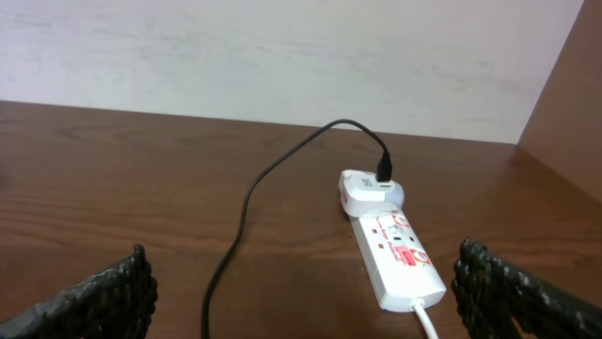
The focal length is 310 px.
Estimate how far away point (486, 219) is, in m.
0.41
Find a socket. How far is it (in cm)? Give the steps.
Location: (395, 247)
Opposite edges: (367, 173), (414, 302)
Size in pixels = sqrt((414 - 367)^2 + (302 - 173)^2) = 137 px
Physical size: about 14.7 cm
Depth = focal length * physical size / size in pixels = 310 * 14.7 / 137 = 33.3 cm
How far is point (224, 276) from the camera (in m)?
0.29
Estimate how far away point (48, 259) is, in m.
0.28
